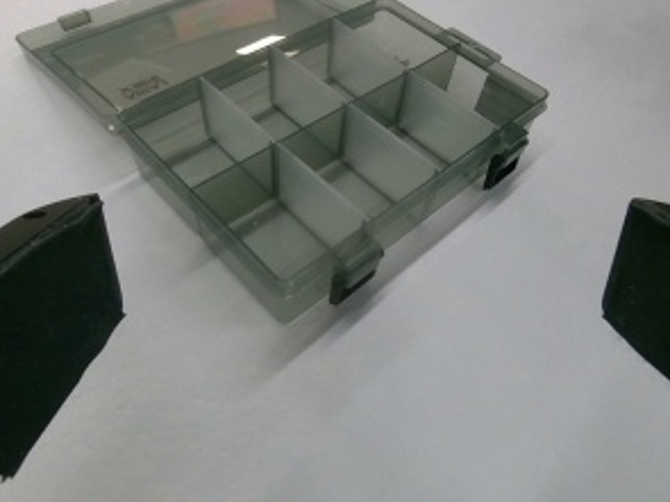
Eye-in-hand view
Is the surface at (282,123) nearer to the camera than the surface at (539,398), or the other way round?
The surface at (539,398)

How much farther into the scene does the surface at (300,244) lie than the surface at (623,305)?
About 166 millimetres

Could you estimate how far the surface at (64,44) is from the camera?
About 325 millimetres

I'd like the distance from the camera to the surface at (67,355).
About 74 millimetres

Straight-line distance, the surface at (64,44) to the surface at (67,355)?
About 325 millimetres

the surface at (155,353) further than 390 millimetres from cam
No

